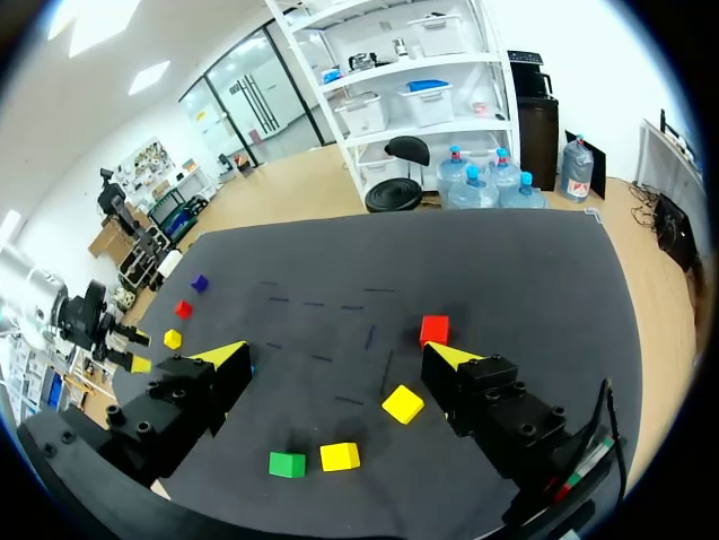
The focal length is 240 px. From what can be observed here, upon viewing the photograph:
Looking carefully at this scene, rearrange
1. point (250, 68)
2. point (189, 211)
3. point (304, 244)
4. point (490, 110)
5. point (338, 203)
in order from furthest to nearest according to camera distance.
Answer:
point (189, 211) > point (250, 68) > point (338, 203) > point (490, 110) > point (304, 244)

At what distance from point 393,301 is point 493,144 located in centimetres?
147.5

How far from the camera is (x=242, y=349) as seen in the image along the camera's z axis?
0.306 ft

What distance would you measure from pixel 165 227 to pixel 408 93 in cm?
390.2

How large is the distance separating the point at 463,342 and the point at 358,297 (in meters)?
0.163

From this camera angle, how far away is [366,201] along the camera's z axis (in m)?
1.213

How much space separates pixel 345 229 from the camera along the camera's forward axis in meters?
0.466

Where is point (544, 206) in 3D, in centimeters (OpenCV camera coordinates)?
(81.8, -26.8, 78.6)

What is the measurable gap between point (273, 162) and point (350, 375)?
164.22 inches

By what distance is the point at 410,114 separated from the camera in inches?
44.92

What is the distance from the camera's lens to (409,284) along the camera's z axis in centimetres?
33.4

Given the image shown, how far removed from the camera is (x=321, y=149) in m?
3.223

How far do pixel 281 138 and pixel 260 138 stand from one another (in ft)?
1.450

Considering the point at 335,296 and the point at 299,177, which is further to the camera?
the point at 299,177

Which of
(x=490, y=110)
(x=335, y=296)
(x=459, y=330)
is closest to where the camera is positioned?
(x=459, y=330)

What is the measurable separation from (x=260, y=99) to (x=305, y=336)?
3905mm

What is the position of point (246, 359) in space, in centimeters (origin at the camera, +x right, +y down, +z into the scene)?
(-5.2, 4.3, 9.8)

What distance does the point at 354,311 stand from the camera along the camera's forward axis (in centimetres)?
33.6

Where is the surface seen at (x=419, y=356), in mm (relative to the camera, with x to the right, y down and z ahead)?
(71, 101, 262)

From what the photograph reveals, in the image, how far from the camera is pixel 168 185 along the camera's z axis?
3.072 meters

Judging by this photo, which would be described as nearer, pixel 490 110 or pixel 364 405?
pixel 364 405

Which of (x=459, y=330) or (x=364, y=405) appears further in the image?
(x=459, y=330)

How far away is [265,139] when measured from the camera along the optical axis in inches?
130.79
